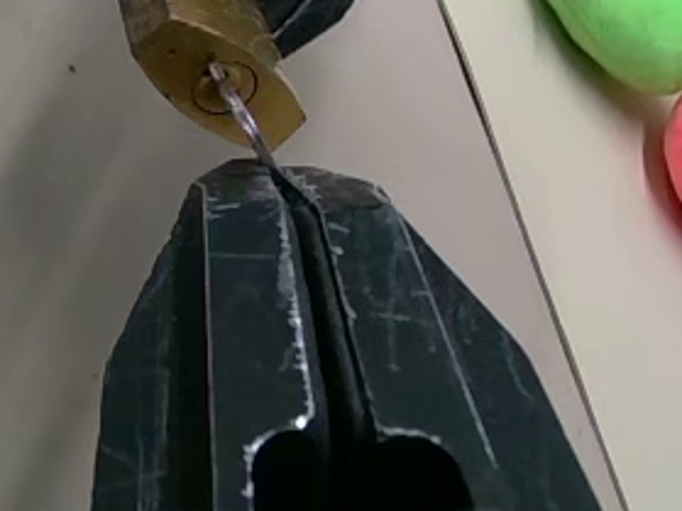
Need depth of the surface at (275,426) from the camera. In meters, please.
0.062 meters
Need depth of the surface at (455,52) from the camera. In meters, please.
0.327 meters
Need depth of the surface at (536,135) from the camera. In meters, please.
0.335 meters
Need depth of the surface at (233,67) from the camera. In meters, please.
0.104 meters
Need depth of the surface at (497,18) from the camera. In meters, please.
0.356 meters
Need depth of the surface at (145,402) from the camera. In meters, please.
0.067 meters
